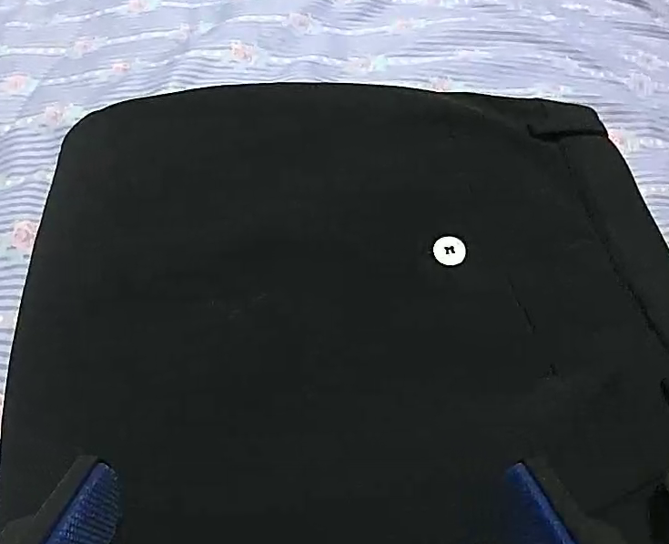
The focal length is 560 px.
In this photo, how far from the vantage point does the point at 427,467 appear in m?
0.18

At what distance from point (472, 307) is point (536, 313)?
0.097 feet

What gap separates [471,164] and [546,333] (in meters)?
0.11

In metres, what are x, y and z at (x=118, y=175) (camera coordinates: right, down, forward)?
(-0.111, -0.051, 0.273)

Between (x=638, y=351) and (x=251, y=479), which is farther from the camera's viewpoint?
(x=638, y=351)

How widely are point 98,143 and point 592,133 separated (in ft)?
0.98

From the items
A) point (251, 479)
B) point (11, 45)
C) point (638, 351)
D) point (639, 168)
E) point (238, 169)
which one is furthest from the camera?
point (11, 45)

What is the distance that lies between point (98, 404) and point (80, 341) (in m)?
0.03

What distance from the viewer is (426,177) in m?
0.28

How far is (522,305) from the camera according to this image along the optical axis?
0.23 m

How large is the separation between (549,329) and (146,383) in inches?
6.57

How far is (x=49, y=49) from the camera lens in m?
0.43

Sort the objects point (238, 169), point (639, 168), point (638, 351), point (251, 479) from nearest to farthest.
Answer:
1. point (251, 479)
2. point (638, 351)
3. point (238, 169)
4. point (639, 168)

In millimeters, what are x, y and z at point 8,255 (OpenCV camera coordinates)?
(-171, -11, 259)

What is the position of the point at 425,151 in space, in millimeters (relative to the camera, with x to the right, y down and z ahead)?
(49, -65, 293)

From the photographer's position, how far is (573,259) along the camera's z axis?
257mm

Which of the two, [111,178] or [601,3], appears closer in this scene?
[111,178]

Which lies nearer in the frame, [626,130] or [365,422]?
[365,422]

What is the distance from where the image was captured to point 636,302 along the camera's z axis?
0.792ft

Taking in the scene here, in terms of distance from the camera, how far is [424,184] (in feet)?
0.91

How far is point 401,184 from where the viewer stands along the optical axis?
275 millimetres

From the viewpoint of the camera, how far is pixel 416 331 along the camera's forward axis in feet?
0.73

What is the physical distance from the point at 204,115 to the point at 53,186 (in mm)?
93
